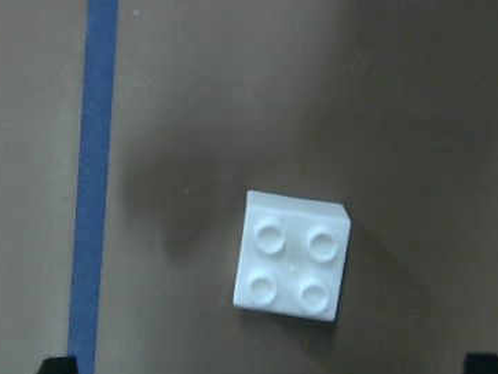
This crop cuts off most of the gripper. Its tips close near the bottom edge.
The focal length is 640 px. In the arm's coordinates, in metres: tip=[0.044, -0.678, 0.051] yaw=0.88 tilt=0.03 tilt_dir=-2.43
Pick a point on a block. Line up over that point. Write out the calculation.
Block: at (293, 248)
Where the gripper would land: (270, 311)
Gap right in the image ≈ 0.008 m
Gap up in the image ≈ 0.019 m
Image right, in the arm's axes = (cos(yaw), sin(yaw)) = (cos(0.88), sin(0.88)) = (0.637, 0.771)
Image up, in the arm's axes = (-sin(yaw), cos(yaw)) = (-0.771, 0.637)
Move = gap right × image right + gap up × image up = 0.008 × (0.637, 0.771) + 0.019 × (-0.771, 0.637) = (-0.010, 0.018) m
New position = tip + move = (0.044, -0.678) + (-0.010, 0.018) = (0.034, -0.660) m
Length of the move = √((-0.010)² + 0.018²) = 0.021 m
Already lined up (within 0.02 m)? 0.021 ≥ 0.02, so no
